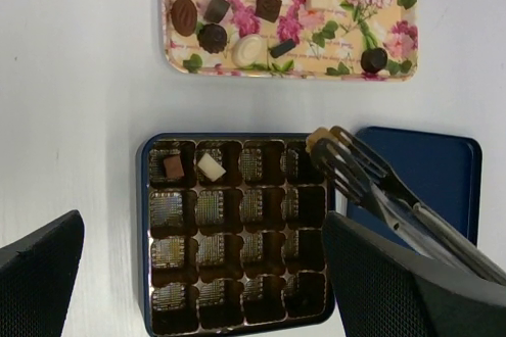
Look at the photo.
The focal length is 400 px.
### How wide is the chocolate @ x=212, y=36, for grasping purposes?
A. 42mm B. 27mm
B.

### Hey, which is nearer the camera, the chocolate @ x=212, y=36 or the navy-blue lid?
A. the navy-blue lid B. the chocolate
B.

